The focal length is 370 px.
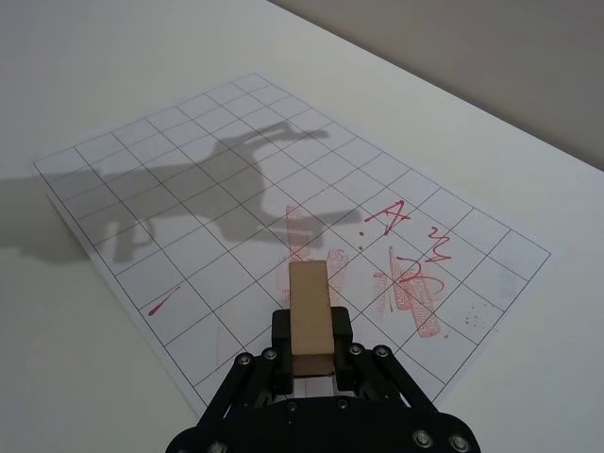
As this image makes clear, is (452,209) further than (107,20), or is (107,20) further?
(107,20)

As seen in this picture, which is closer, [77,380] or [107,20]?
[77,380]

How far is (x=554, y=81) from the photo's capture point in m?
0.282

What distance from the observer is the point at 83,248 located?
225 mm

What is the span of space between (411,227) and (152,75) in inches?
10.33

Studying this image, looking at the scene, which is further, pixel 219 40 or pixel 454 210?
pixel 219 40

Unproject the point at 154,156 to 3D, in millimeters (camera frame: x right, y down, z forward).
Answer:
(-108, -51, 267)

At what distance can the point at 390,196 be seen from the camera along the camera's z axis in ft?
0.790

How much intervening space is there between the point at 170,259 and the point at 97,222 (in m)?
0.059

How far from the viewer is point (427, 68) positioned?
350 millimetres

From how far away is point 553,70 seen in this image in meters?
0.279

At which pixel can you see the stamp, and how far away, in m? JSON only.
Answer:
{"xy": [310, 311], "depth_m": 0.163}

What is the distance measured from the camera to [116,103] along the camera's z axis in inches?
12.02

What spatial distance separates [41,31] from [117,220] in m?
0.282

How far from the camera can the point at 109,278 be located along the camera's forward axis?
0.697 ft

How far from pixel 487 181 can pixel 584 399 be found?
0.136 metres

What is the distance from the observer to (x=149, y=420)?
169 millimetres

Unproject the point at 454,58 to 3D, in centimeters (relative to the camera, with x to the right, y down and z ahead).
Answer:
(13.5, -15.0, 32.9)

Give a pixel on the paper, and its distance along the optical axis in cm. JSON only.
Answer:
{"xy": [189, 189], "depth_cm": 24.9}
